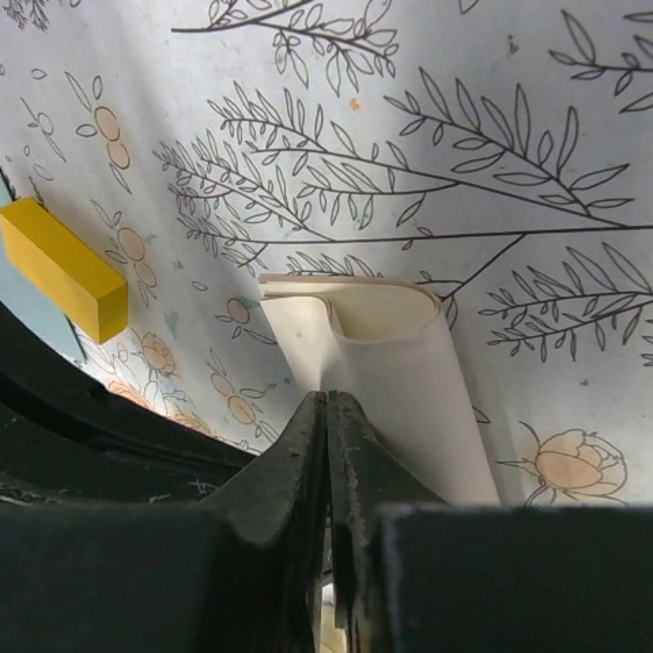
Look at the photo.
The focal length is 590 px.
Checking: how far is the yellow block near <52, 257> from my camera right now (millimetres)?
188 mm

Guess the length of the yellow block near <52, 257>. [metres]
0.056 m

